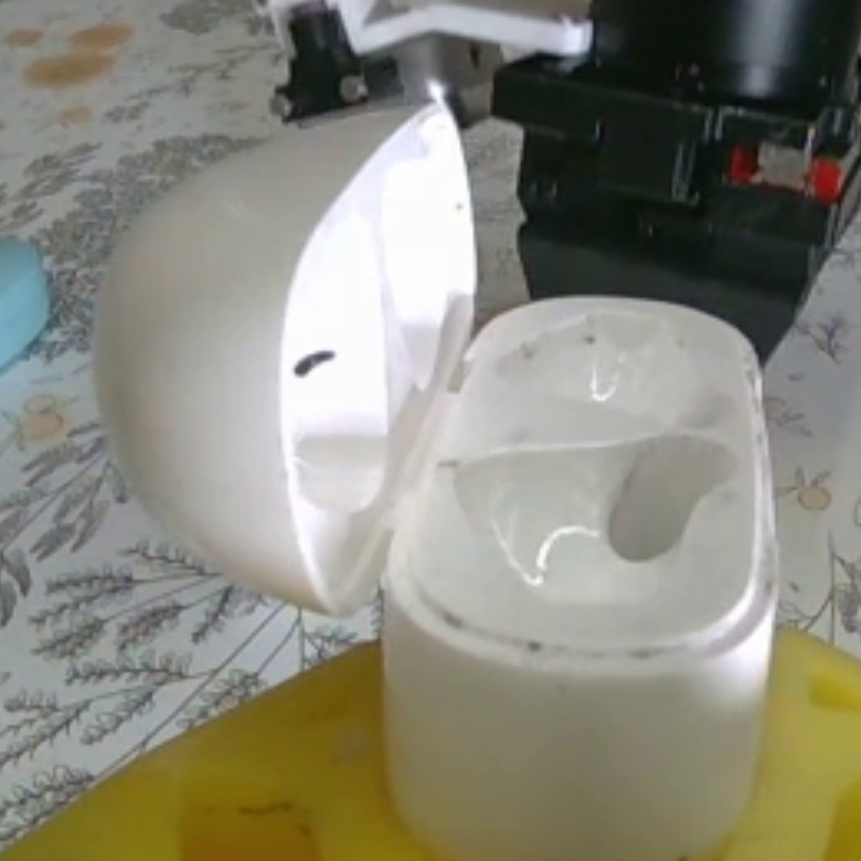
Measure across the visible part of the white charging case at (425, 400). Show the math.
Real size ≈ 4.7 cm
Edges: (240, 158), (741, 813)
Size in pixels = sqrt((741 - 240)^2 + (813 - 158)^2) = 825 px
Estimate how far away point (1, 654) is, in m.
0.28
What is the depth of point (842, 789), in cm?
7.1
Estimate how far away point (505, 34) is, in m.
0.26
